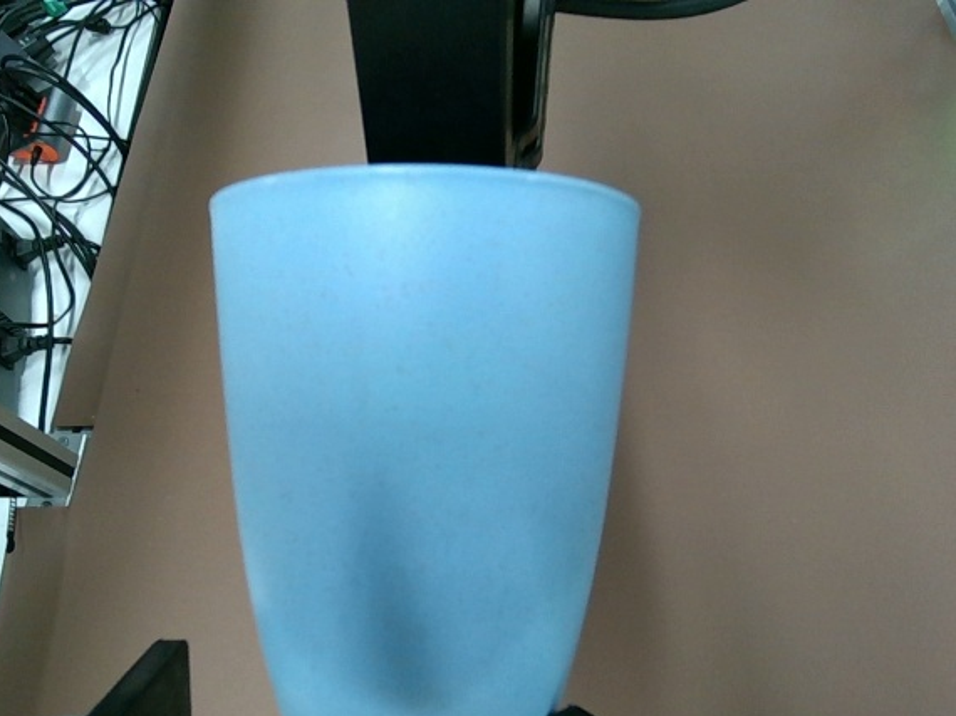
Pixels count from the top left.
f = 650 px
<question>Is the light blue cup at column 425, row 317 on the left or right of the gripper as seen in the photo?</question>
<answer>right</answer>
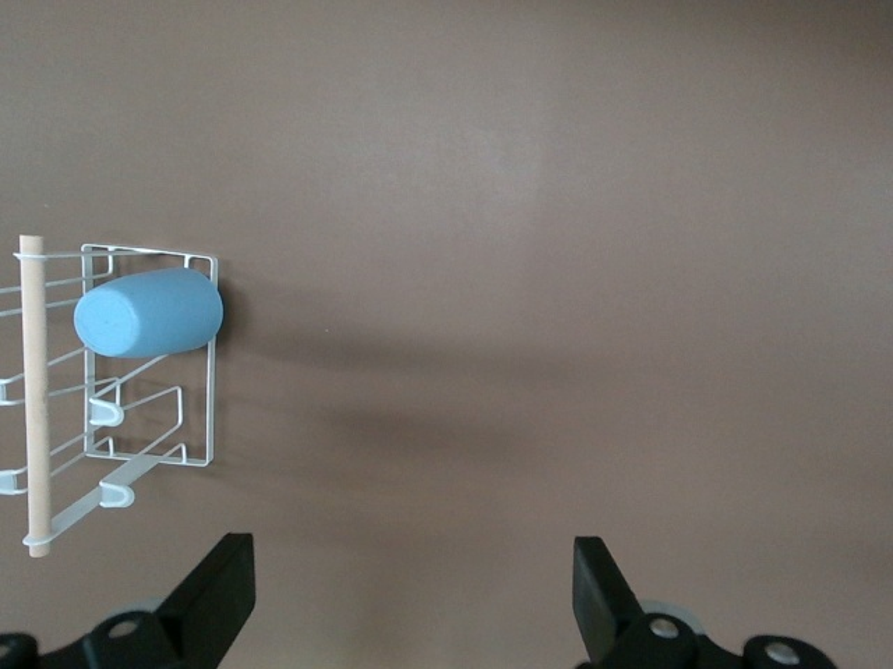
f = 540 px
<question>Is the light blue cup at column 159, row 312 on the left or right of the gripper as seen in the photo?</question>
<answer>left</answer>
